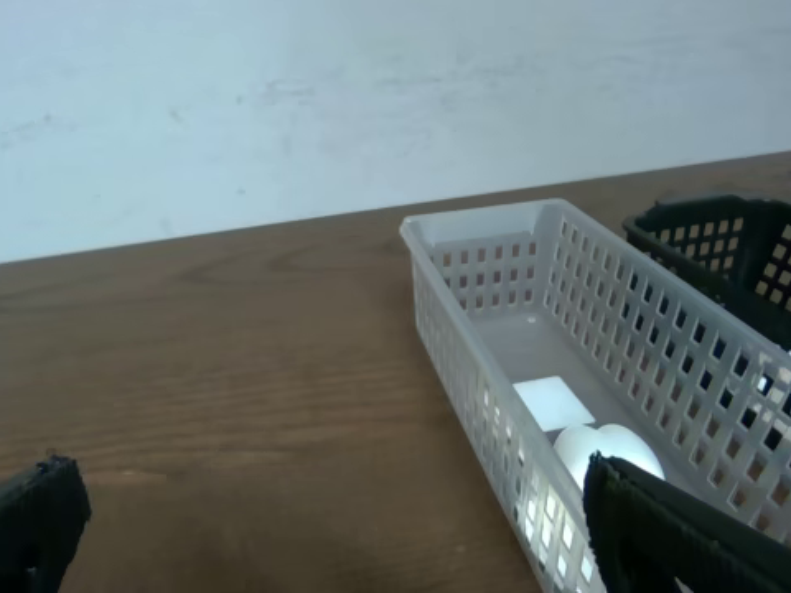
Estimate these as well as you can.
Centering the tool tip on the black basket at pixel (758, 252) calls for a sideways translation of 31.1 centimeters right.
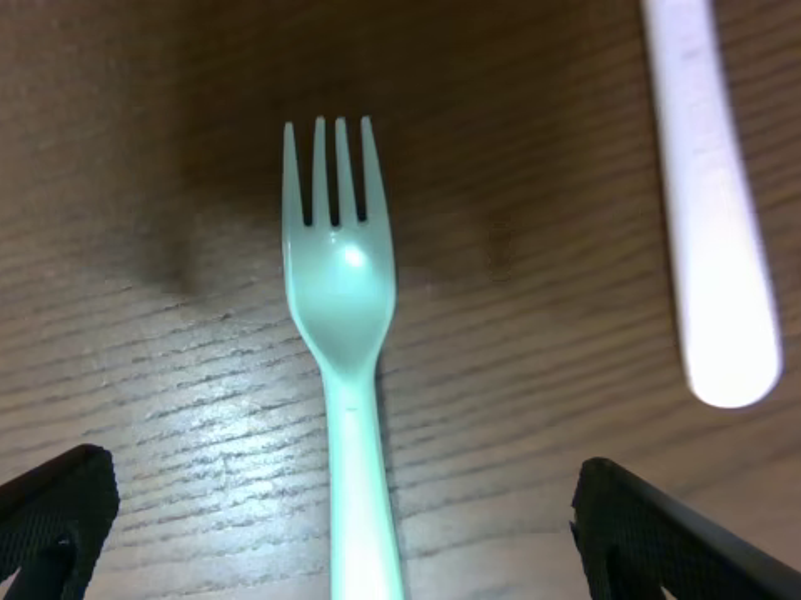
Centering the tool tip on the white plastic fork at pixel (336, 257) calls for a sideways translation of 0.1 centimeters left.
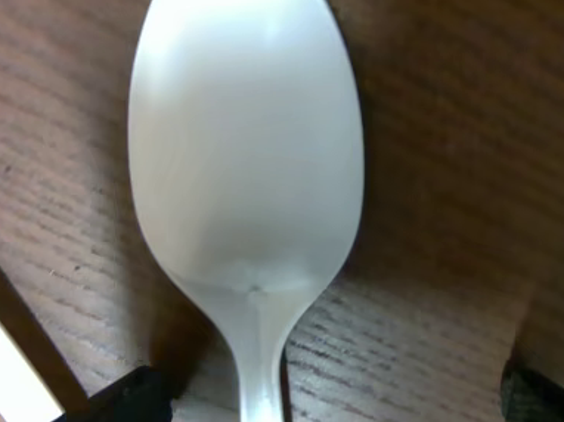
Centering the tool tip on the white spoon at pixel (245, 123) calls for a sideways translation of 1.2 centimeters left.
